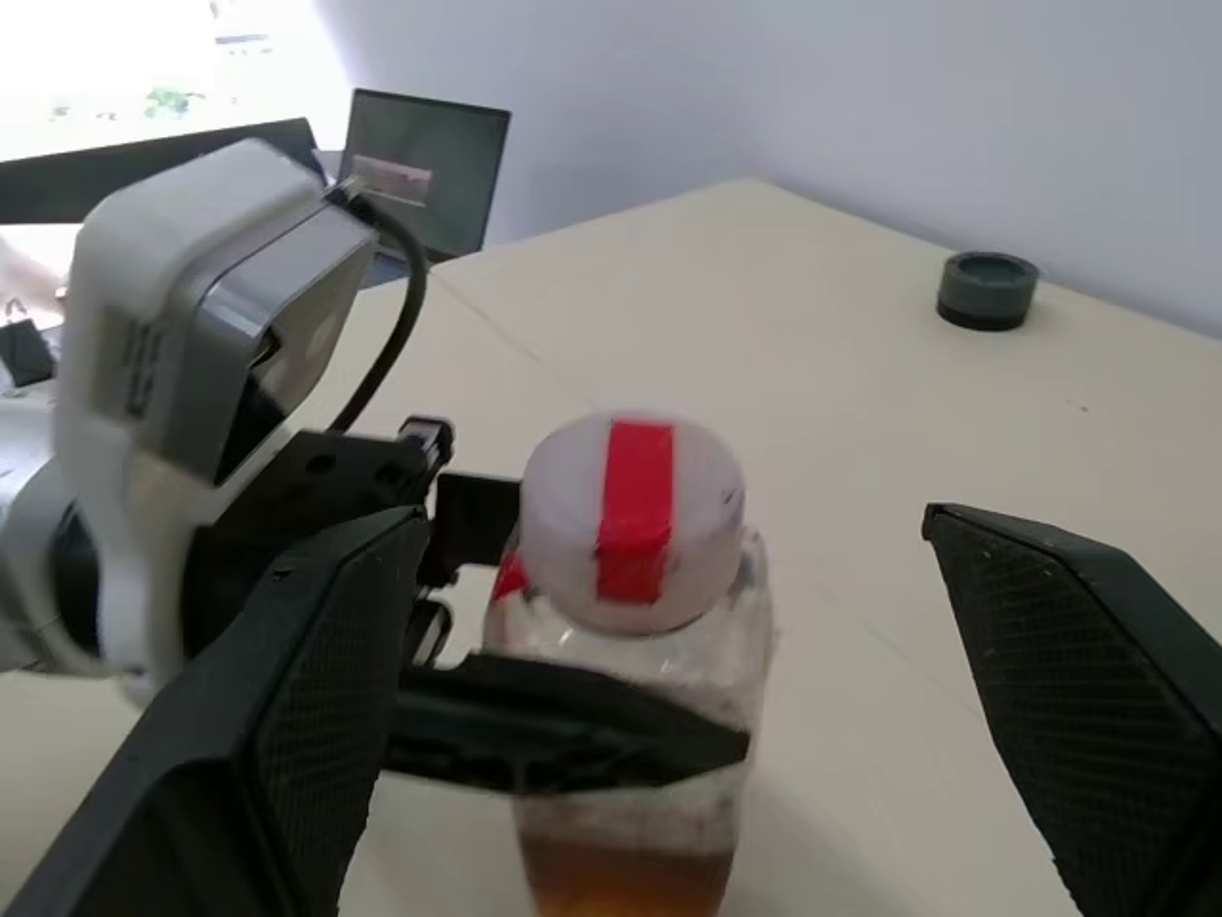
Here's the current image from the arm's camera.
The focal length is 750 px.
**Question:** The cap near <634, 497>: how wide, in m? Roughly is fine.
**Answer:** Around 0.03 m

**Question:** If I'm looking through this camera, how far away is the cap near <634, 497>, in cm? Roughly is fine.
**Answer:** Around 12 cm

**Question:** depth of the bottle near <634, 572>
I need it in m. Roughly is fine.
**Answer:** Around 0.11 m

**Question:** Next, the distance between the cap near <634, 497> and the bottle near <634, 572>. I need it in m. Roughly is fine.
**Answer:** Around 0.01 m

